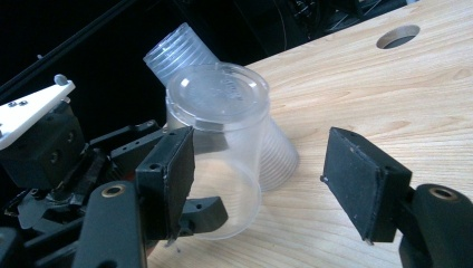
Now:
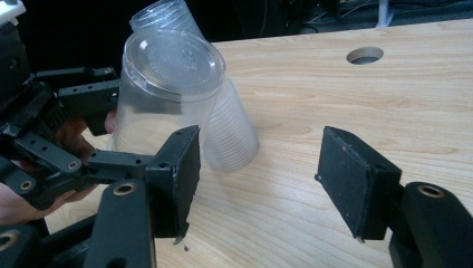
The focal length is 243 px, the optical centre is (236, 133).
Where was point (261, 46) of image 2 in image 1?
[283, 59]
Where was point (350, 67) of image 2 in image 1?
[384, 53]
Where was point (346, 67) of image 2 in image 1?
[379, 54]
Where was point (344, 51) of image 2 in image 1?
[372, 40]
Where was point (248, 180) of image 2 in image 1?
[293, 195]
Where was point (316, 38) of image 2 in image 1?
[338, 36]
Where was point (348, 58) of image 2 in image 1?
[379, 45]
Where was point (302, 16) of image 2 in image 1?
[323, 25]
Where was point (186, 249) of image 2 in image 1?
out of view
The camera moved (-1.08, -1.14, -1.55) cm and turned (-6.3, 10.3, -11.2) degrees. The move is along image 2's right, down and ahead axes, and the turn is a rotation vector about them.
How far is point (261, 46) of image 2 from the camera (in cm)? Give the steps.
Same point in image 1: (283, 59)
Lens distortion: small
With the camera's turn undone = (283, 59) rotated by (6.3, -10.3, 11.2) degrees = (256, 38)
Shift in y = 38 - 46 = -8 px, too small to triangulate
Depth by eye ≈ 51.4 cm
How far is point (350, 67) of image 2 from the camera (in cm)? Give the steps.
Same point in image 1: (384, 53)
Lens distortion: small
With the camera's turn undone = (384, 53) rotated by (6.3, -10.3, 11.2) degrees = (348, 56)
Shift in y = 56 - 67 = -11 px
Pixels from centre = 56 - 133 = -77 px
Depth = (focal length * move down - pixels from centre * move ahead) / shift = (243 * (-1.14) - (-77) * (-1.55)) / (-11) = (-277.02 - 119.35) / (-11) = -396.37 / (-11) = 36.0 cm
